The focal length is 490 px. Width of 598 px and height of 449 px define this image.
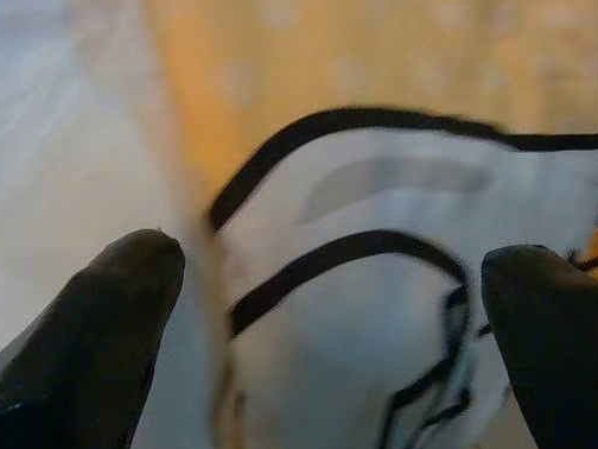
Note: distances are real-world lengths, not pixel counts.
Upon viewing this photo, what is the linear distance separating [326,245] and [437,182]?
0.043 metres

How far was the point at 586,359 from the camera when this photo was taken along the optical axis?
67 mm

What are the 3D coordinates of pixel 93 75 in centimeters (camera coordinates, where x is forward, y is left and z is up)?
(13.9, 6.0, 4.3)

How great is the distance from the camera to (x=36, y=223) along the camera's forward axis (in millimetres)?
121

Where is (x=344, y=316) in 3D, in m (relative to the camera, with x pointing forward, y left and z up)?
(0.128, -0.012, -0.024)

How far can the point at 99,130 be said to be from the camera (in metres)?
0.131

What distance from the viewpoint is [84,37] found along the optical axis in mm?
145

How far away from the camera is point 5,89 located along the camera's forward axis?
0.136 meters

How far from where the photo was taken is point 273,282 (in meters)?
0.121

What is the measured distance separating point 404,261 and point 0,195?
10.9 centimetres

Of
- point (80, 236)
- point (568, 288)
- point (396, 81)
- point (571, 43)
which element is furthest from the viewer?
point (571, 43)

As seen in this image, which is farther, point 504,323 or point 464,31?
point 464,31

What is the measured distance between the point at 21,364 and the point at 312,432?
0.290 ft

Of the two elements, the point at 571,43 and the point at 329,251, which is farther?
the point at 571,43

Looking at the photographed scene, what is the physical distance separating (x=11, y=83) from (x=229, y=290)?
0.088 m

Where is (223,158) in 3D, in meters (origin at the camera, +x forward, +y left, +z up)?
(0.122, 0.019, 0.017)

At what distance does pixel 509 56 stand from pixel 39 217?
0.159 meters

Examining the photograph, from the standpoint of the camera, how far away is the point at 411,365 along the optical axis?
0.471 ft

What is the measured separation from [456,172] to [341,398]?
76 millimetres

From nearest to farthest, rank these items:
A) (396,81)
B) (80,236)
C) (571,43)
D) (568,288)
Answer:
(568,288), (80,236), (396,81), (571,43)

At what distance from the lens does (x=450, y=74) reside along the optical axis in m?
0.155

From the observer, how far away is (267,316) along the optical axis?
0.121 meters

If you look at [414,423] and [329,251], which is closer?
[329,251]
